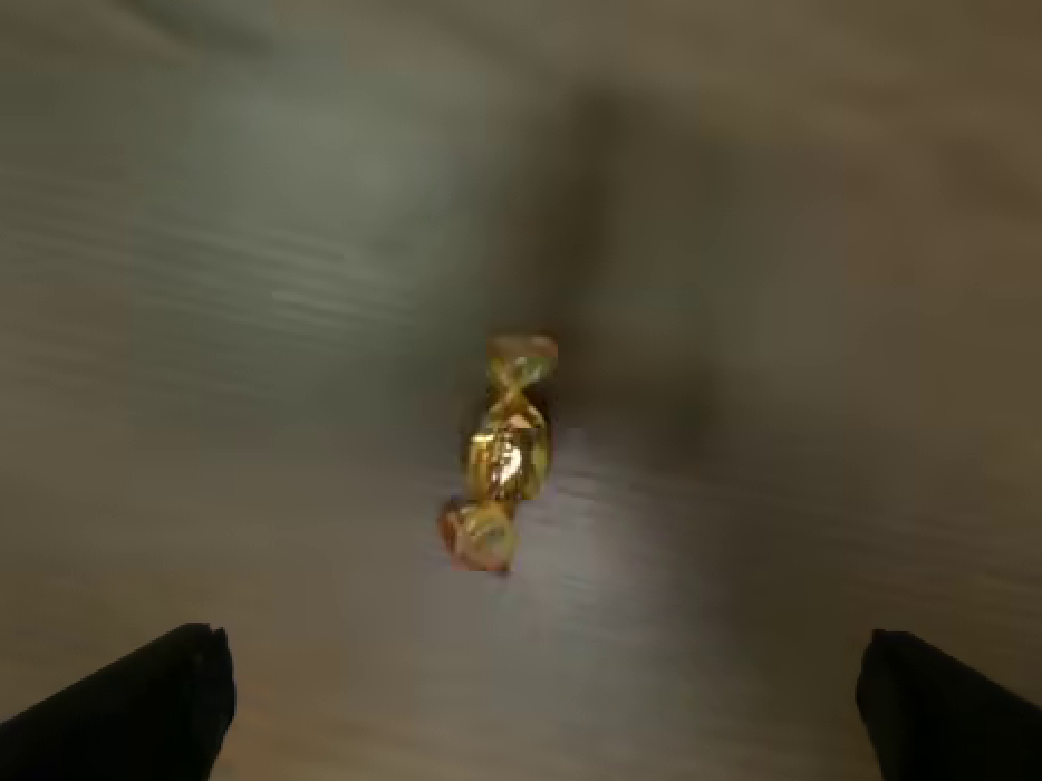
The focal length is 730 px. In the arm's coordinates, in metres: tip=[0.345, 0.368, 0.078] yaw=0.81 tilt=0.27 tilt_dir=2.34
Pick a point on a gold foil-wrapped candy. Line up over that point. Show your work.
Gold foil-wrapped candy: at (494, 454)
Spot straight below the gripper: (555, 464)
Error right in the image: about -0.014 m
Error up in the image: about 0.003 m
Image right, in the arm's axes = (cos(yaw), sin(yaw)) = (cos(0.81), sin(0.81)) = (0.689, 0.724)
Image up, in the arm's axes = (-sin(yaw), cos(yaw)) = (-0.724, 0.689)
Move = error right * image right + error up * image up = -0.014 * (0.689, 0.724) + 0.003 * (-0.724, 0.689) = (-0.012, -0.008) m
New position = tip + move = (0.345, 0.368) + (-0.012, -0.008) = (0.333, 0.360) m
Length of the move = sqrt((-0.012)^2 + (-0.008)^2) = 0.014 m
Lined up before moving (within 0.02 m)? 0.014 < 0.02, so yes
